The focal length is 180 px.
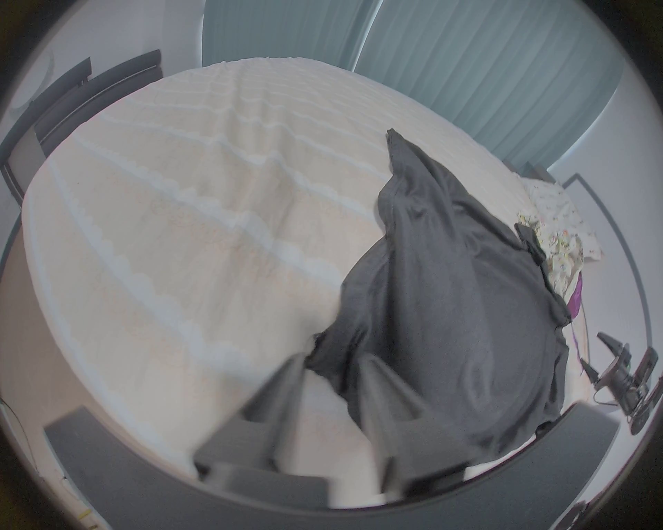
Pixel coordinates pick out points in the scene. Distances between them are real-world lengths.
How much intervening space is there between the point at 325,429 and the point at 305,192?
17.7cm

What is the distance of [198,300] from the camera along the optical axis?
0.094 meters

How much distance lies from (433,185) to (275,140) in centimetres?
19.7

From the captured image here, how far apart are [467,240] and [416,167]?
11.6 cm

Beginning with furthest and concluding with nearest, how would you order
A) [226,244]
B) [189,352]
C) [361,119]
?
[361,119], [226,244], [189,352]

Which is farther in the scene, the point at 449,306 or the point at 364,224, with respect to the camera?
the point at 364,224

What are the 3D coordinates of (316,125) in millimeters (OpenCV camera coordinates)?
(-21, -208, 225)

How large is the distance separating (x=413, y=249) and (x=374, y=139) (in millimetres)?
219

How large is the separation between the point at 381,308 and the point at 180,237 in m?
0.152

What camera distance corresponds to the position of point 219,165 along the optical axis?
0.142 meters

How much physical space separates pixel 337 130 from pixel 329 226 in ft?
0.634

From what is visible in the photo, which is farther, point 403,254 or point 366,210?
point 366,210

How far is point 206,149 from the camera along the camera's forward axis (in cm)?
14.8

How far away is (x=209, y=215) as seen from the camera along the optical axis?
119 mm

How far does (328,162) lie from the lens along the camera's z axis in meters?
0.185

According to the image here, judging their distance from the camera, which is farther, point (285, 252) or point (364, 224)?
point (364, 224)

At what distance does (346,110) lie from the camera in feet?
0.958

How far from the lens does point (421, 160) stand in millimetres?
240

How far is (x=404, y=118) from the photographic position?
0.391m

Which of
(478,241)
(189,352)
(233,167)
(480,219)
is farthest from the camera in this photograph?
(480,219)

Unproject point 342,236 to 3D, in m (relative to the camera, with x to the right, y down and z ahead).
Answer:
(0.009, -0.022, 0.144)

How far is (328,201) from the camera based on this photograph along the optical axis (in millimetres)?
157

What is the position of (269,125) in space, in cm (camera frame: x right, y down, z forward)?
(-8.1, -18.5, 19.3)
